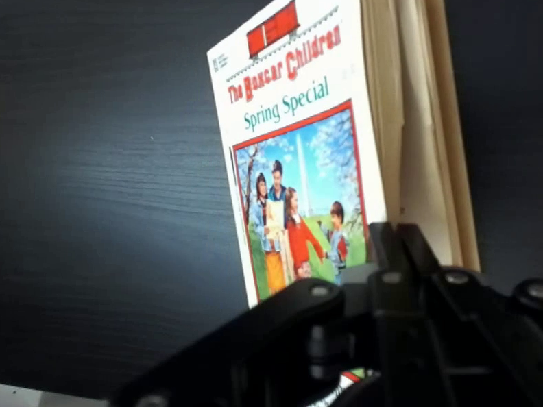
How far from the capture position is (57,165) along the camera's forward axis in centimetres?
33.7

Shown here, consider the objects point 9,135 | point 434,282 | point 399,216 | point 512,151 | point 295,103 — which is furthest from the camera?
point 9,135

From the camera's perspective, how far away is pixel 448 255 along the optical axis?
16.8 cm

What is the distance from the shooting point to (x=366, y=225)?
16.9 cm

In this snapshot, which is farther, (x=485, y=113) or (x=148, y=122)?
(x=148, y=122)

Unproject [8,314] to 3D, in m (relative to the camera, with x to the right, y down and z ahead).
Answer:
(-0.188, 0.080, 0.373)

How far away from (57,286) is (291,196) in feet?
0.72

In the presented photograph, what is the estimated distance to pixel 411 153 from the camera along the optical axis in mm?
168

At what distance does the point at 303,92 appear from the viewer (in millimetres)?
191

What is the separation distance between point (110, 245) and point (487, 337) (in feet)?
0.92

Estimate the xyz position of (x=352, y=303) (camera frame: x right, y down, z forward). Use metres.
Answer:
(0.020, 0.025, 0.125)

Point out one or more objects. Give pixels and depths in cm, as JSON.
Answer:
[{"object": "book", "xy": [325, 136], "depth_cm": 18.2}]

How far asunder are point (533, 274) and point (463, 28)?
13.1 cm

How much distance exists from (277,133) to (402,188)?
6.4 centimetres

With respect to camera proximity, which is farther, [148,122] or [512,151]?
[148,122]

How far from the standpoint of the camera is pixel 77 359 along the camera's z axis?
36.1 centimetres

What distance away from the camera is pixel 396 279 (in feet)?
0.41

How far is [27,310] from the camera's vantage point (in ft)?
1.20
